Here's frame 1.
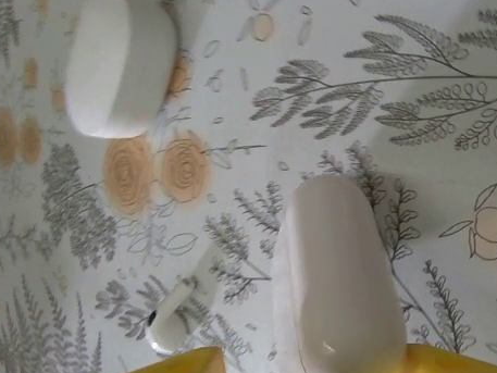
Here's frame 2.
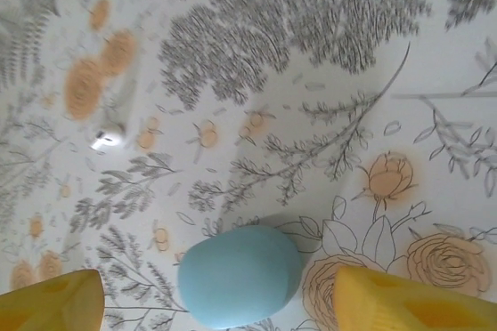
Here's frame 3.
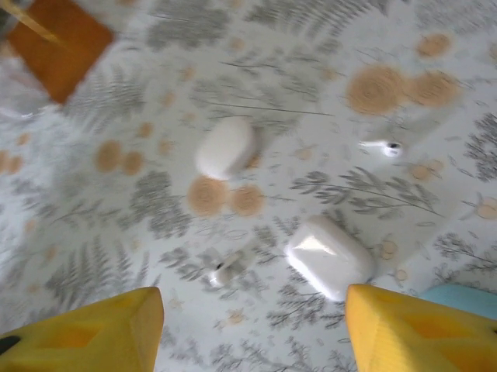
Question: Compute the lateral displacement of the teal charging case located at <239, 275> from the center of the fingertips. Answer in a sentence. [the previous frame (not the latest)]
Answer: I need to move sideways to line up with the teal charging case located at <239, 275>, and the move is 1.0 centimeters right.

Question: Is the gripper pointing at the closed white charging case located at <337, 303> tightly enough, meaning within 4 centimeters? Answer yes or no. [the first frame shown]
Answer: Yes

